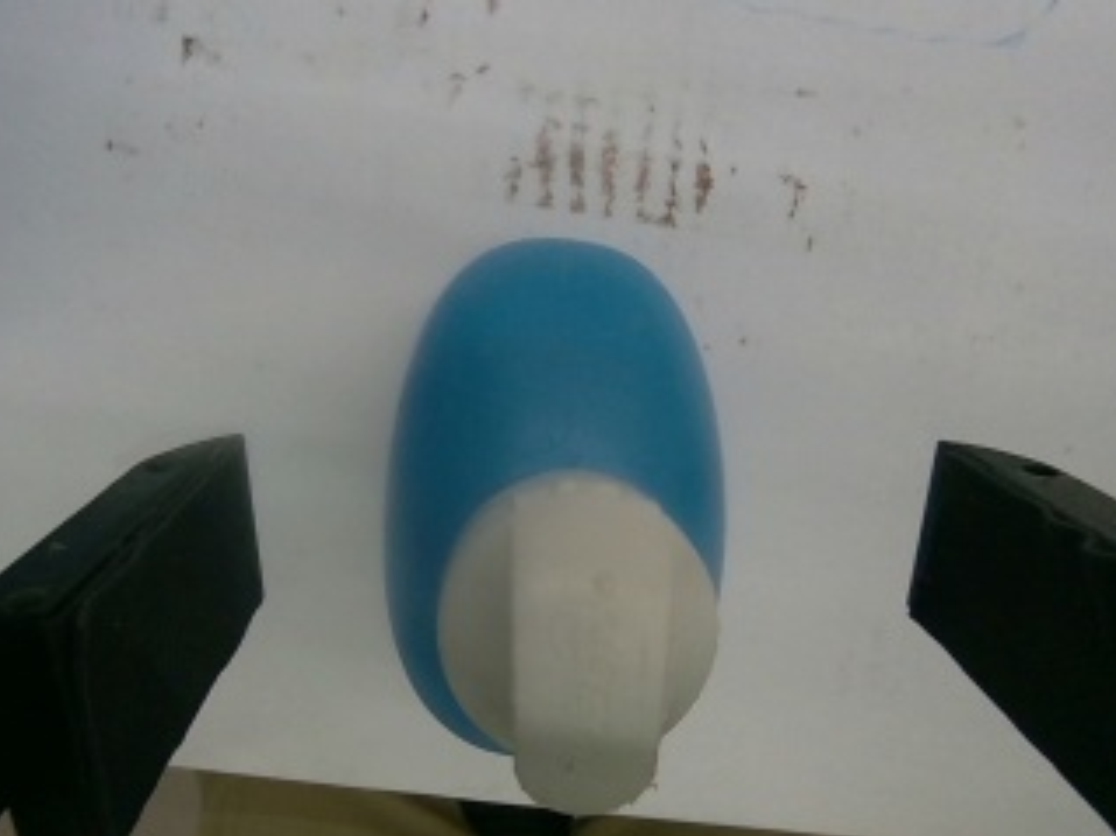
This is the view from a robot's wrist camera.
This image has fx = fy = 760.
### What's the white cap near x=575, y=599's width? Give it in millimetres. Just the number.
31

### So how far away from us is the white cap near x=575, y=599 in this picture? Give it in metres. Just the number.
0.080

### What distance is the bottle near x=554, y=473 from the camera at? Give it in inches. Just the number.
3.8

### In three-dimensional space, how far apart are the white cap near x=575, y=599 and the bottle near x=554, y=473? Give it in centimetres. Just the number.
2.1

